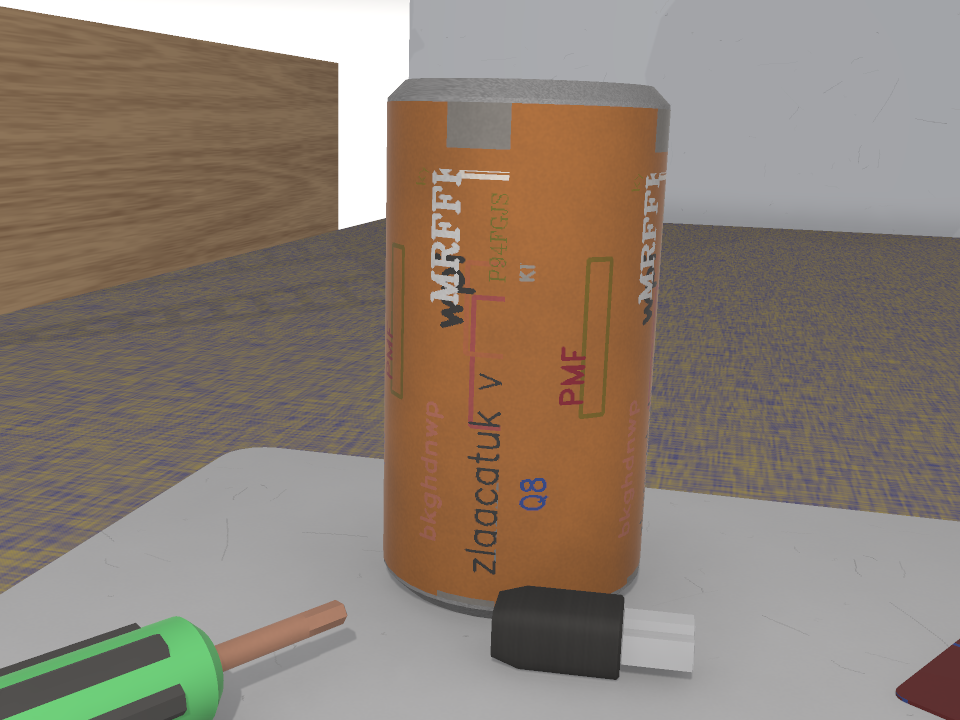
<question>Checking: how far is the spot at (593, 225) from the plug near (586, 633) in cm?</question>
<answer>8.5 centimeters</answer>
<question>quick check: the plug near (586, 633) or the spot at (198, 678) closer to cam?</question>
<answer>Pretty sure it's the spot at (198, 678).</answer>
<question>What's the length of the vector from the spot at (609, 503) to the can near (519, 333) in cm?</question>
<answer>About 4.7 centimeters.</answer>
<question>Any idea how far the spot at (586, 68) is from the spot at (198, 678) in cm?</question>
<answer>Roughly 116.2 centimeters in a straight line.</answer>
